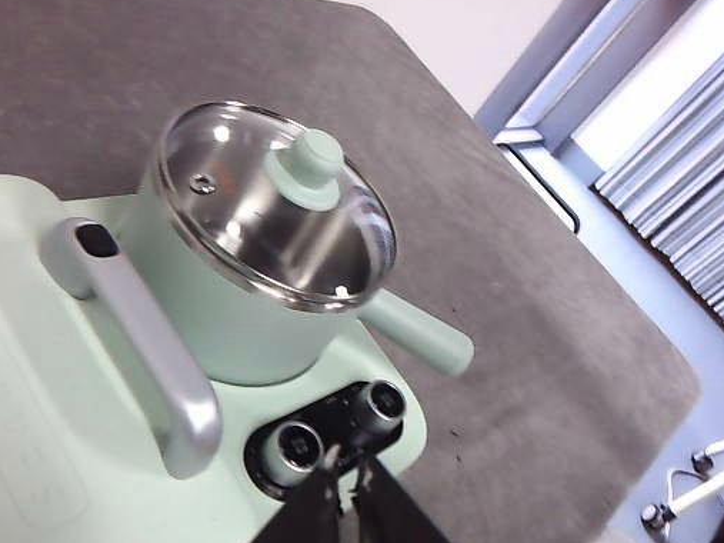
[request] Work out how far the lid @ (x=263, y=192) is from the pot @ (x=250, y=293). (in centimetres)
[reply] It's about 6.6 centimetres.
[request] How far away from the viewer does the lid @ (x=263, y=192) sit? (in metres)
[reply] Maybe 0.367 metres.
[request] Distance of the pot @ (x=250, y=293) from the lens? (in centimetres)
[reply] 33.7 centimetres, roughly.
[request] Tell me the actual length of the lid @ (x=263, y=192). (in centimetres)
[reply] 15.4 centimetres, roughly.
